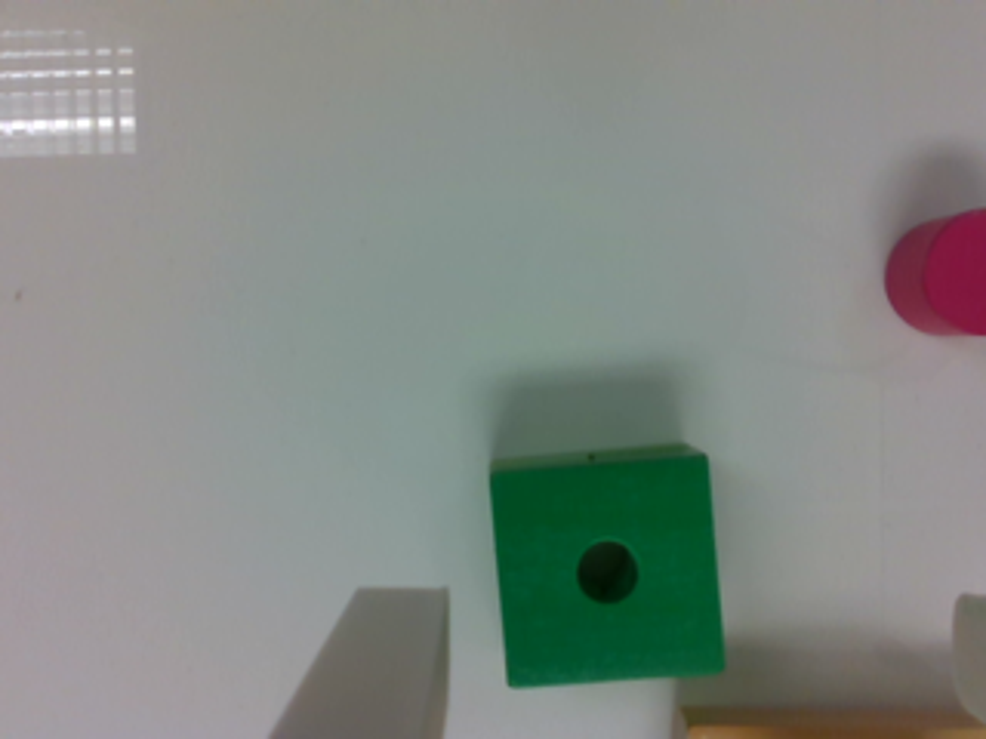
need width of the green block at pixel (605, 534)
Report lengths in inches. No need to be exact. About 2 in.
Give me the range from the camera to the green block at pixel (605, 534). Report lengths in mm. About 257 mm.
